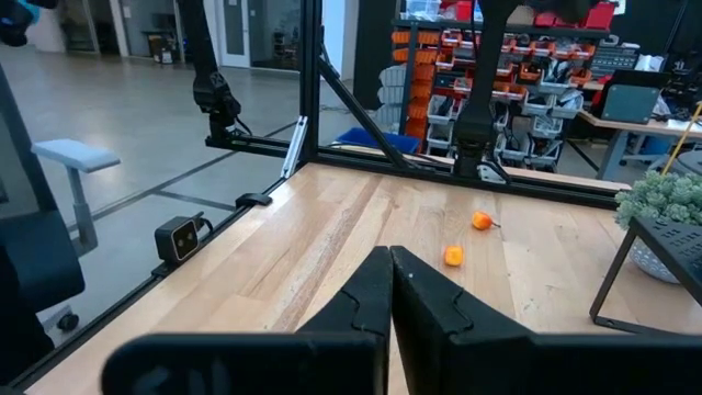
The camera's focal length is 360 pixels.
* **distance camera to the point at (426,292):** 7.3 centimetres
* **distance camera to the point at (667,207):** 45.6 centimetres
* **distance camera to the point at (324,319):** 6.3 centimetres
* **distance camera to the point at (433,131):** 276.3 centimetres
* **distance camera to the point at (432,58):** 274.7 centimetres
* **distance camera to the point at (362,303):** 6.9 centimetres
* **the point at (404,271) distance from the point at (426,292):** 1.3 centimetres
